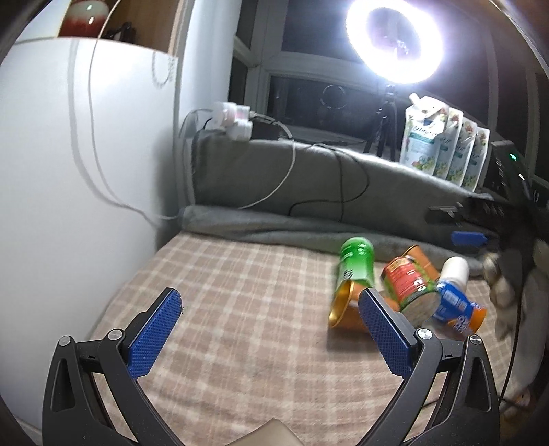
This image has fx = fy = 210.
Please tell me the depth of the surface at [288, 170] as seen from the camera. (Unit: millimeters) Roughly 395 mm.
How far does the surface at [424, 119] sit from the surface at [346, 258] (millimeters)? Roughly 443 mm.
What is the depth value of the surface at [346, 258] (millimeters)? Roughly 328 mm.
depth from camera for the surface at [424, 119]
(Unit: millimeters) Roughly 391 mm.
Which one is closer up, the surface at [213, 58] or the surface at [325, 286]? The surface at [325, 286].
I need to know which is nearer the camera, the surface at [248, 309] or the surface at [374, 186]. The surface at [248, 309].
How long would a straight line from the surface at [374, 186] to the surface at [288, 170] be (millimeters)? Roughly 177 mm.
